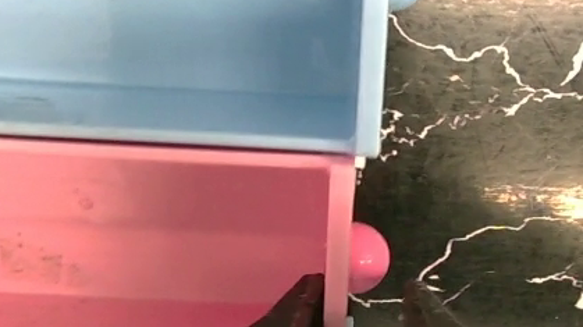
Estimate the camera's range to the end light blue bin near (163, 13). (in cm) The camera is 16cm from the end light blue bin near (163, 13).
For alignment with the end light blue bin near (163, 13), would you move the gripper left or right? Left, no doubt.
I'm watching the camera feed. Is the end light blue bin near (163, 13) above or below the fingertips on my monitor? In the image, the end light blue bin near (163, 13) is above the fingertips.
